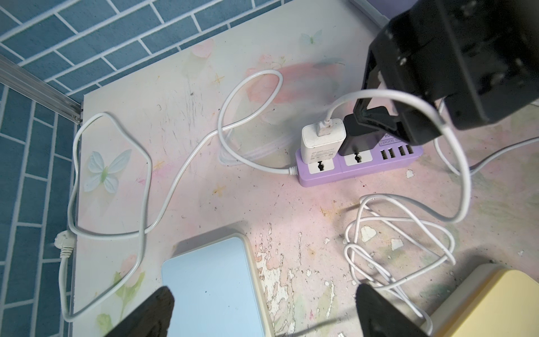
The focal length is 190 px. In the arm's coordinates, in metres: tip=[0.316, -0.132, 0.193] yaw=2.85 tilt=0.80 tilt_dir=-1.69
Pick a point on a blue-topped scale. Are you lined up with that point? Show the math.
Blue-topped scale: at (210, 288)
Going straight down, the gripper lands at: (286, 260)
Gap right in the image ~ -0.096 m
Gap up in the image ~ -0.030 m
Image right, in the arm's axes = (cos(yaw), sin(yaw)) = (cos(2.85), sin(2.85)) = (-0.958, 0.287)
Image up, in the arm's axes = (-sin(yaw), cos(yaw)) = (-0.287, -0.958)
Move = gap right * image right + gap up * image up = -0.096 * (-0.958, 0.287) + (-0.030) * (-0.287, -0.958) = (0.101, 0.001) m
New position = tip + move = (0.316, -0.132) + (0.101, 0.001) = (0.417, -0.131) m
Length of the move = sqrt(0.101**2 + 0.001**2) = 0.101 m
Lined up (within 0.02 m)? 0.101 >= 0.02, so no
